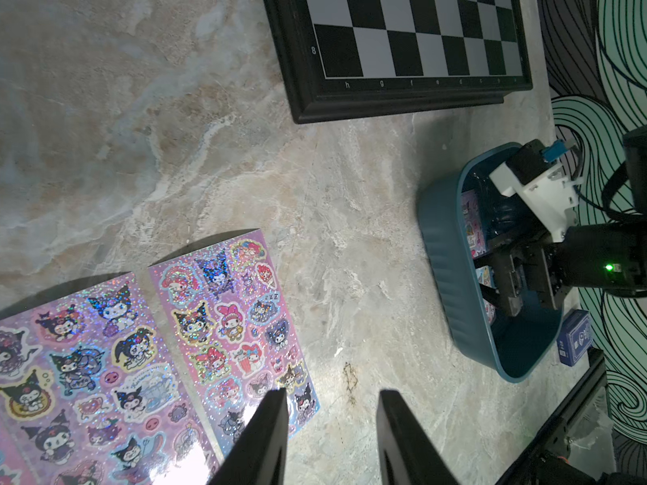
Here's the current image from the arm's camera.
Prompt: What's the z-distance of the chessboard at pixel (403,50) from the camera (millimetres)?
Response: Approximately 267 millimetres.

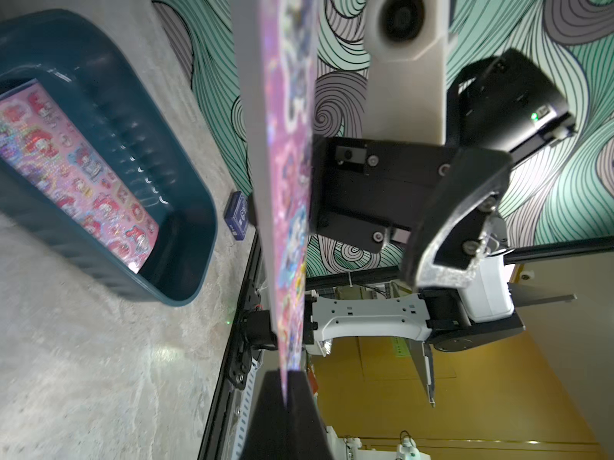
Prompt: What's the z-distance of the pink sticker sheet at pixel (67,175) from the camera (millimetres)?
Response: Approximately 213 millimetres.

